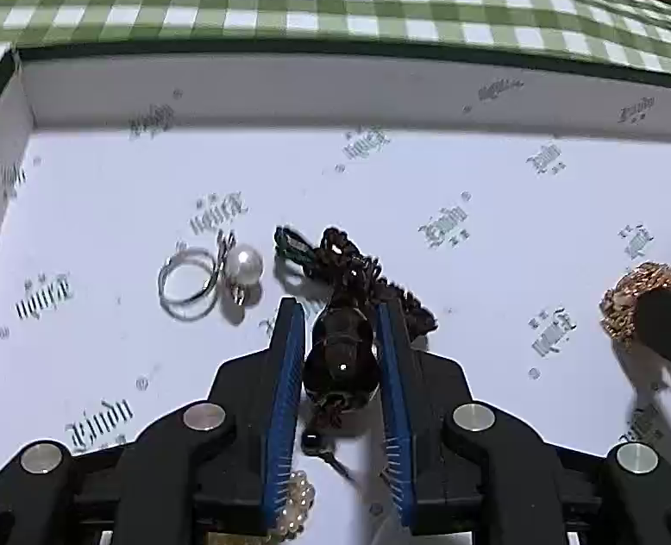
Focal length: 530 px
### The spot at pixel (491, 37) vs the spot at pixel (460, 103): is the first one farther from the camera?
Yes.

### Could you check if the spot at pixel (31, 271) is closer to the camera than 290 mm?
Yes.

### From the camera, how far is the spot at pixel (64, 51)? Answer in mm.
~149 mm.

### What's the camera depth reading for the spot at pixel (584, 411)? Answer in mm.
~139 mm.

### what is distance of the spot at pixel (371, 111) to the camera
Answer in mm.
~184 mm.

